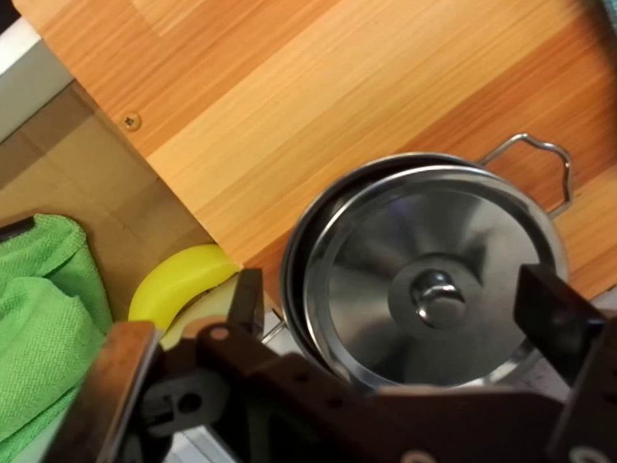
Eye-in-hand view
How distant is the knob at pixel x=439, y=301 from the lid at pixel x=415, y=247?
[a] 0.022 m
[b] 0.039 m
[a]
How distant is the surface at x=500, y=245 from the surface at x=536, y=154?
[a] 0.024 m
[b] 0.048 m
[b]
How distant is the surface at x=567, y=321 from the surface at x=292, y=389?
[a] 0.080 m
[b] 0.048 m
[a]
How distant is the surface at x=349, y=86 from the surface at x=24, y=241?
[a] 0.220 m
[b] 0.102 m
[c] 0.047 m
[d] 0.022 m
[a]
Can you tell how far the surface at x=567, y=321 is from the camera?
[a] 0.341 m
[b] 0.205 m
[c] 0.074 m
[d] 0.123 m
[d]
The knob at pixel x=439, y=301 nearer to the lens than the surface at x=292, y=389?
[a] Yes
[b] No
[b]
